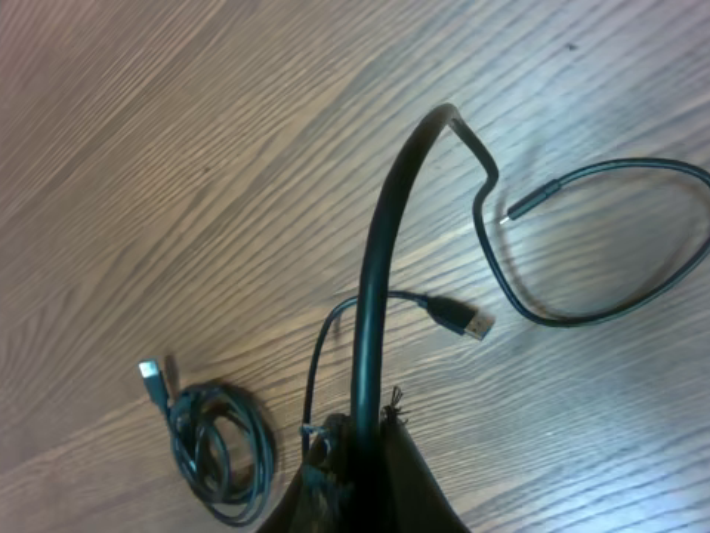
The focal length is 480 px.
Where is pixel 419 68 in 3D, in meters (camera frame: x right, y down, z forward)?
(0.040, -0.121, 0.292)

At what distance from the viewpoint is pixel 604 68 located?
0.25 m

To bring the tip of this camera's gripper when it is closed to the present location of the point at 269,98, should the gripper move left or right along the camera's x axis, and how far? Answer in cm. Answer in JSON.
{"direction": "left", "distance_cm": 6.3}

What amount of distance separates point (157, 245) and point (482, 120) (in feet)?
0.90

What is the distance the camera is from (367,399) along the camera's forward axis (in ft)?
0.27

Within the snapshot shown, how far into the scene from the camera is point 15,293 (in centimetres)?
48.5

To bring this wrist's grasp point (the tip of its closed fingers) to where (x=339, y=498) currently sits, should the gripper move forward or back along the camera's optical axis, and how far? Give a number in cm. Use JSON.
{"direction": "back", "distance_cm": 3.2}

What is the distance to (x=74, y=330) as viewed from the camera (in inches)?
18.03

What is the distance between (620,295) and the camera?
0.872 ft

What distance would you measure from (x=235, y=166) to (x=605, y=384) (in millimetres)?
287

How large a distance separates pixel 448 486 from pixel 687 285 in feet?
0.65

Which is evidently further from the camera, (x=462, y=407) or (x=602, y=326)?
(x=462, y=407)

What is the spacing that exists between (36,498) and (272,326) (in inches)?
14.92

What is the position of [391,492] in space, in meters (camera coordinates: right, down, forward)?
(0.005, 0.031, 0.065)

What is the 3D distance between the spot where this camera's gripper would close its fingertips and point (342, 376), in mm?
257

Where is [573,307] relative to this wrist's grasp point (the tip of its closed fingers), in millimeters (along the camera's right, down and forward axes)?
(125, -10, 182)

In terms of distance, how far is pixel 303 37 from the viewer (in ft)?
1.05

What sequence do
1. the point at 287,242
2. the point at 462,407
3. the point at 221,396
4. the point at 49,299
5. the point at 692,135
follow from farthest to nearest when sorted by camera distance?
the point at 49,299, the point at 221,396, the point at 287,242, the point at 462,407, the point at 692,135

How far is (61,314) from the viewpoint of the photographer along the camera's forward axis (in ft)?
1.52

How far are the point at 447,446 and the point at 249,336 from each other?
168mm

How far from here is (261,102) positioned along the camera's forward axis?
1.117ft

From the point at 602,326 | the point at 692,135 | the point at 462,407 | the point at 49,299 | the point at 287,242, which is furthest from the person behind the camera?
the point at 49,299

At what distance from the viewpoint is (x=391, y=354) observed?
330 mm

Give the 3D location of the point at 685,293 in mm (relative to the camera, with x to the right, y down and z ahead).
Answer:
(181, 15, 252)

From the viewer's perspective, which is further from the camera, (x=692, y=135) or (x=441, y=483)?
(x=441, y=483)

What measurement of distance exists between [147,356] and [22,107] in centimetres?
25.1
